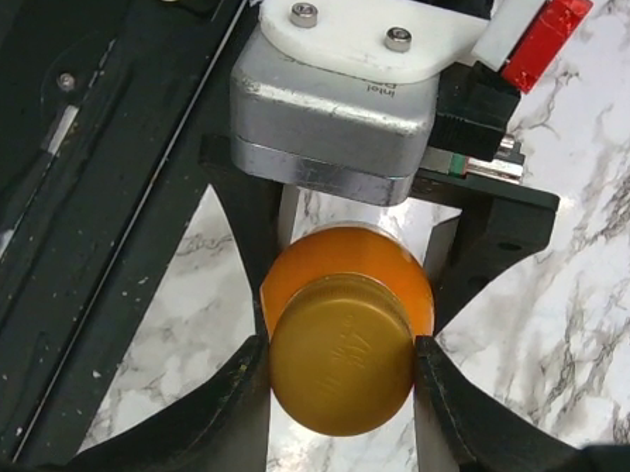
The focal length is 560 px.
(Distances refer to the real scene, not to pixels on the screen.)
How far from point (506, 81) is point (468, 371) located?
1.092 feet

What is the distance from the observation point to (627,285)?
424 millimetres

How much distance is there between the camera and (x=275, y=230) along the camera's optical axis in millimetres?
206

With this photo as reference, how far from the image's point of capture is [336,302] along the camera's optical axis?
0.464 ft

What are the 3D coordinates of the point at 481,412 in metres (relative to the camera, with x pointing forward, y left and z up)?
(0.088, -0.028, -0.029)

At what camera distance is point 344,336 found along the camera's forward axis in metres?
0.142

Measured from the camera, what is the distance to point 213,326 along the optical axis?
394 mm

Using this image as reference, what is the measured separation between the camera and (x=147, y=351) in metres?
0.388

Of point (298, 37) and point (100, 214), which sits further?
point (100, 214)

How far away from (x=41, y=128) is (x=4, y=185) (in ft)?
0.148

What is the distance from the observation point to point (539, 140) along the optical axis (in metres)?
0.431

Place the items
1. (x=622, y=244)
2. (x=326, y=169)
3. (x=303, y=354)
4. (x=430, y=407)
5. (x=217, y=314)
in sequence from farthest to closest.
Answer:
(x=622, y=244)
(x=217, y=314)
(x=303, y=354)
(x=326, y=169)
(x=430, y=407)

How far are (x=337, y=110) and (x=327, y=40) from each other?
17mm

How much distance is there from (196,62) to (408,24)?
32.3cm

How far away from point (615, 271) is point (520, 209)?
12.49 inches

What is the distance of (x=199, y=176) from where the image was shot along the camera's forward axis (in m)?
0.409

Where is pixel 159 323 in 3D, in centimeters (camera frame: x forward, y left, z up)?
(39.1, 10.7, -6.1)

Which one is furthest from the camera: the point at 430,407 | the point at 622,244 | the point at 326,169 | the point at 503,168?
the point at 622,244

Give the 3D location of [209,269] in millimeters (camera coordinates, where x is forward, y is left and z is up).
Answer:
(398, 74, -24)

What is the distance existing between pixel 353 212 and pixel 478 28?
0.291 metres

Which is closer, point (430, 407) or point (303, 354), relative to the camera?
point (430, 407)

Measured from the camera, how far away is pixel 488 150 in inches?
4.64
